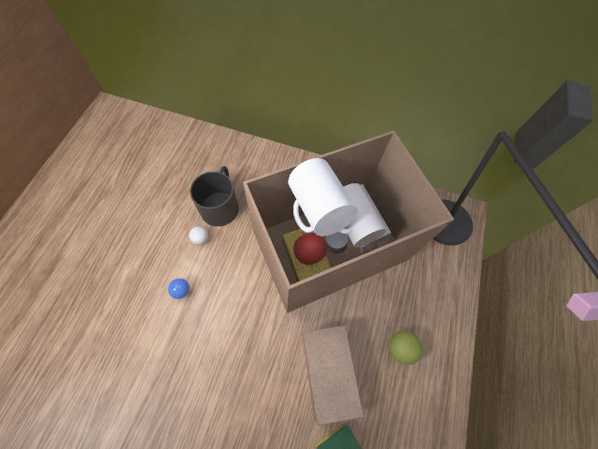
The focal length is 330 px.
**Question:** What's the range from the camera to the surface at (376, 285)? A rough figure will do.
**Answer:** 0.72 m

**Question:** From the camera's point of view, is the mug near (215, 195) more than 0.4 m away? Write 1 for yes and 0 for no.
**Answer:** 1

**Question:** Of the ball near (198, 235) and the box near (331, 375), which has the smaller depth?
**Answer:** the box

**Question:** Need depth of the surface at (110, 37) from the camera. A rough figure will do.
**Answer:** 1.95 m

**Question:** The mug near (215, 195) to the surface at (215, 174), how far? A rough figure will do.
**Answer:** 0.08 m

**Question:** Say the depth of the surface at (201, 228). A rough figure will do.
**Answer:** 0.72 m

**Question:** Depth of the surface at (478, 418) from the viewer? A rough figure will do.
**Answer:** 0.87 m

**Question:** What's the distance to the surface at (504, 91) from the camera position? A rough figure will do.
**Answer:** 1.91 m

